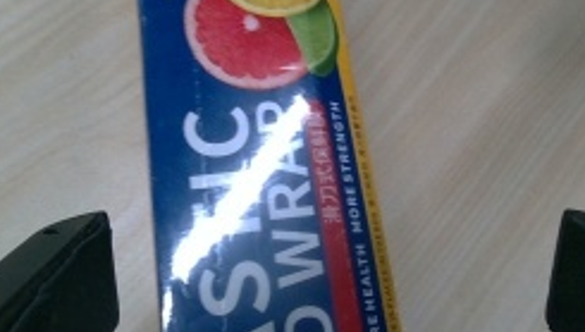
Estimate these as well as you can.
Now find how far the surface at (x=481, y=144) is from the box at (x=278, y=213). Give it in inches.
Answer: 4.3 in
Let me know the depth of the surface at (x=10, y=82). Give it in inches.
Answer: 6.2 in
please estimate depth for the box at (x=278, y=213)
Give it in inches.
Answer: 4.2 in
